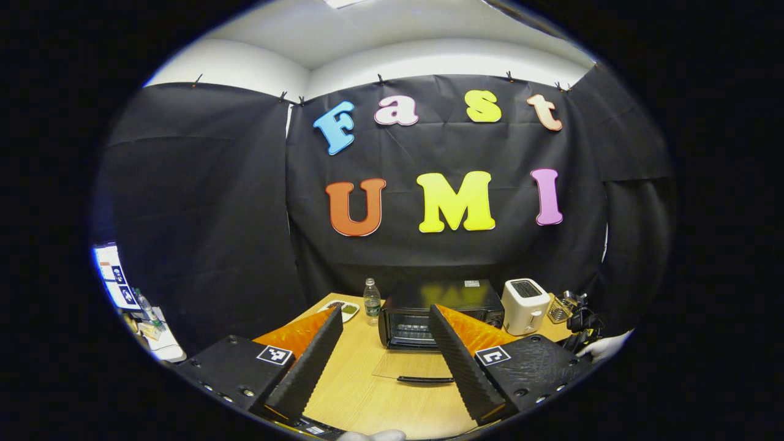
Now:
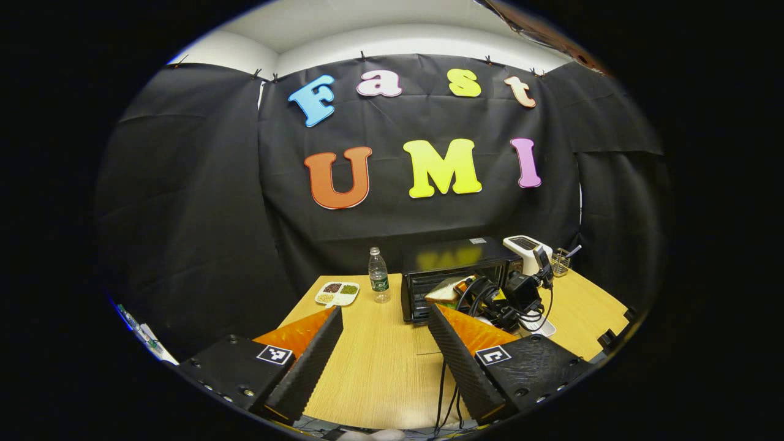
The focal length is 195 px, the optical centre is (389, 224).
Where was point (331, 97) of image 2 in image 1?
[351, 125]
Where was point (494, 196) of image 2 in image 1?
[508, 233]
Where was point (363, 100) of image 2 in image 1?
[380, 129]
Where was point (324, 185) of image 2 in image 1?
[341, 213]
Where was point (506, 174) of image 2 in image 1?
[524, 210]
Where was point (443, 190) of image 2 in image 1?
[454, 226]
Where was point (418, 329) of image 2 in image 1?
[390, 357]
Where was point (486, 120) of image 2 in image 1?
[506, 149]
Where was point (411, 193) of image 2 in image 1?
[421, 228]
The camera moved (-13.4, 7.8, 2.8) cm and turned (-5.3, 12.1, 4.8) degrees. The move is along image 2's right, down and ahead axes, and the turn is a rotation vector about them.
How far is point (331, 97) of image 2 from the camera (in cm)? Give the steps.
In image 1: (351, 125)
Lens distortion: too large to triangulate
Estimated depth ~ 73.8 cm
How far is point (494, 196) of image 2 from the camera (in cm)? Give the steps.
In image 1: (508, 233)
Lens distortion: too large to triangulate
Estimated depth ~ 78.6 cm
